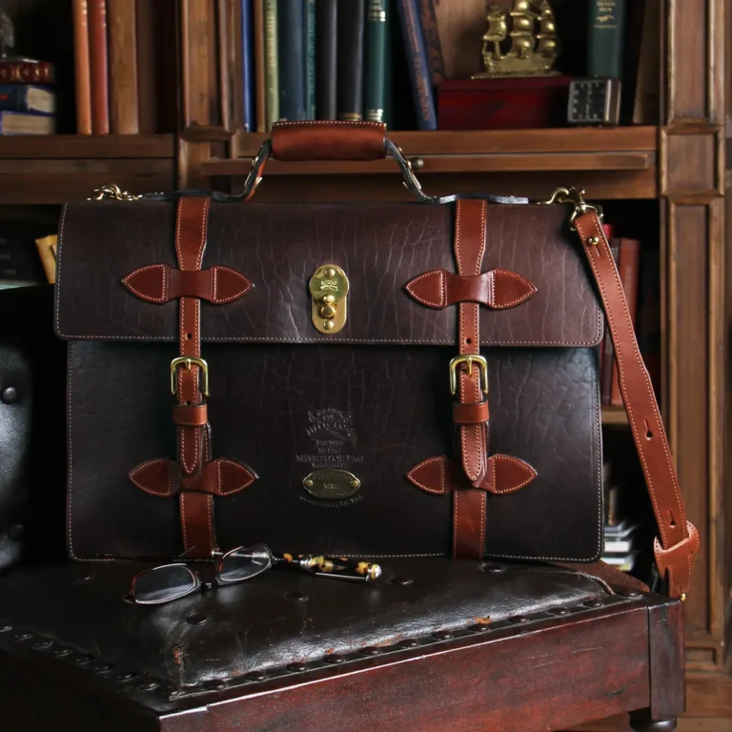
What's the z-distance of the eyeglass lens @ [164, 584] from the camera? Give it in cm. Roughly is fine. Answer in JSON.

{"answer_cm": 110}

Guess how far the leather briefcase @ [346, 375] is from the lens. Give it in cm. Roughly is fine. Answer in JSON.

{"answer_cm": 120}

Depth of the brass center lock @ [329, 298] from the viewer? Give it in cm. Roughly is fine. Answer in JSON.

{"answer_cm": 117}

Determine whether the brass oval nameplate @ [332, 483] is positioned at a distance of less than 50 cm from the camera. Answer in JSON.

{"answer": false}

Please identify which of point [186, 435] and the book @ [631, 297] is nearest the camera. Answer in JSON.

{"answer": "point [186, 435]"}

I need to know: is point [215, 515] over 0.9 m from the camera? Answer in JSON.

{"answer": true}

